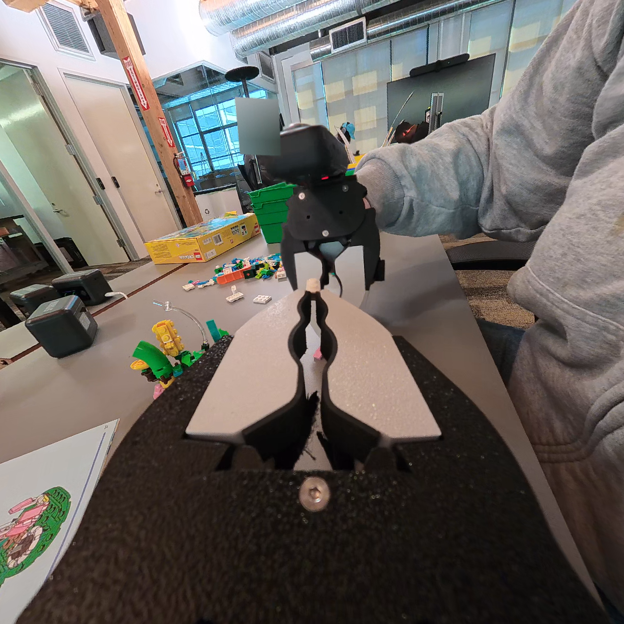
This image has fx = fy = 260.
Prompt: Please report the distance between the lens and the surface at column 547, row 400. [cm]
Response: 23.0 centimetres.

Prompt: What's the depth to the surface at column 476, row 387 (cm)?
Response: 19.6 centimetres.

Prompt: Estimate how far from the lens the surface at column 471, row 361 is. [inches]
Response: 8.6 inches.

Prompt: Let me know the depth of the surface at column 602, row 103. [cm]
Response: 18.1 centimetres.

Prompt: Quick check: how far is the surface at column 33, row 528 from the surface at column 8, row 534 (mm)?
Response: 15 millimetres.

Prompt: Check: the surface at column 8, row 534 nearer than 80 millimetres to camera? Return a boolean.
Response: False

